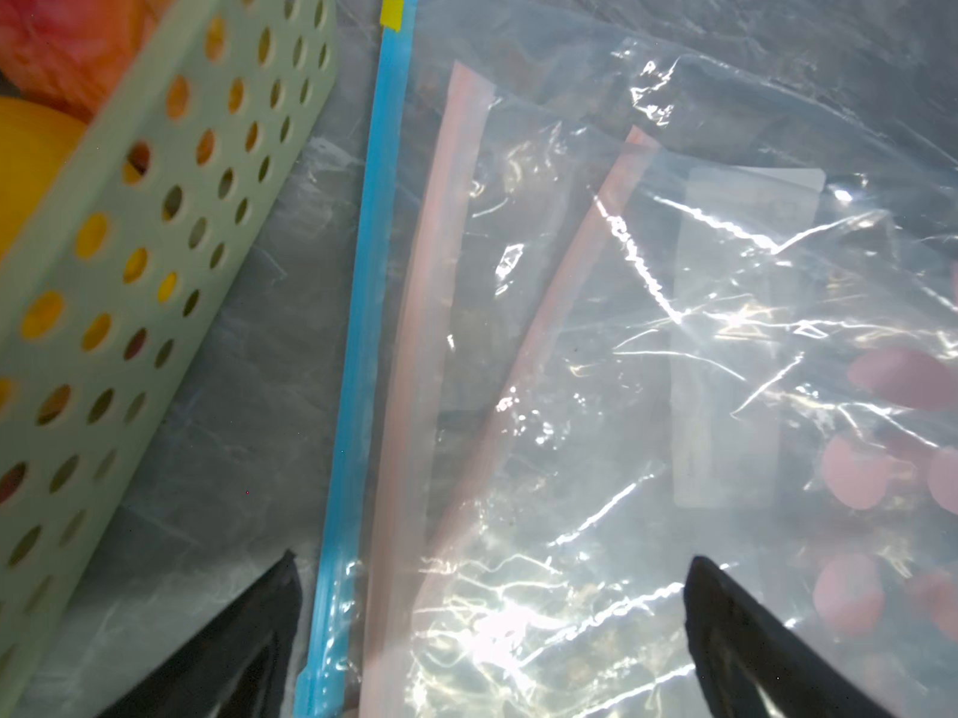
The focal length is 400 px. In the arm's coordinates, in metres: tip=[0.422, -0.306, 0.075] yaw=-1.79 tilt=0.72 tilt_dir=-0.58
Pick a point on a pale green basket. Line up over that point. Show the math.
Pale green basket: pixel (36, 472)
Spot straight below the gripper: (453, 531)
Gap right in the picture ≈ -0.093 m
Gap up in the picture ≈ 0.025 m
Picture right, in the arm's axes = (cos(yaw), sin(yaw)) = (cos(-1.79), sin(-1.79)) = (-0.217, -0.976)
Picture up, in the arm's axes = (-sin(yaw), cos(yaw)) = (0.976, -0.217)
Move = gap right × picture right + gap up × picture up = -0.093 × (-0.217, -0.976) + 0.025 × (0.976, -0.217) = (0.045, 0.085) m
Target = tip + move = (0.422, -0.306) + (0.045, 0.085) = (0.467, -0.221) m
Distance to move = √(0.045² + 0.085²) = 0.096 m
Lined up already (within 0.02 m)? 0.096 ≥ 0.02, so no
